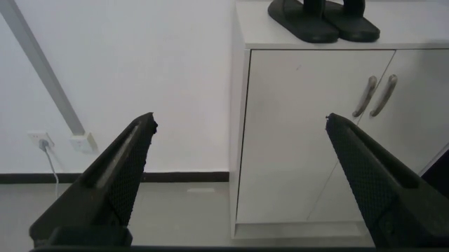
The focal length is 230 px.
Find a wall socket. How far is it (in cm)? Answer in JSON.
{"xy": [36, 135], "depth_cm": 79.1}
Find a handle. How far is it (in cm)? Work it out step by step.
Position in the image: (368, 93)
Opposite edges: (356, 116), (375, 77)
Size in the image = sqrt((375 - 356)^2 + (116 - 77)^2) = 43 px
Real size ≈ 7.9 cm
Depth = focal length * real size / size in the image = 230 * 7.9 / 43 = 42.3 cm
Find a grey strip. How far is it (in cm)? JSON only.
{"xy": [67, 114], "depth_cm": 72.0}
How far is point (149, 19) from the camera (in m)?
0.566
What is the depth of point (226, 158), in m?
0.897
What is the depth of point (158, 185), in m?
0.958
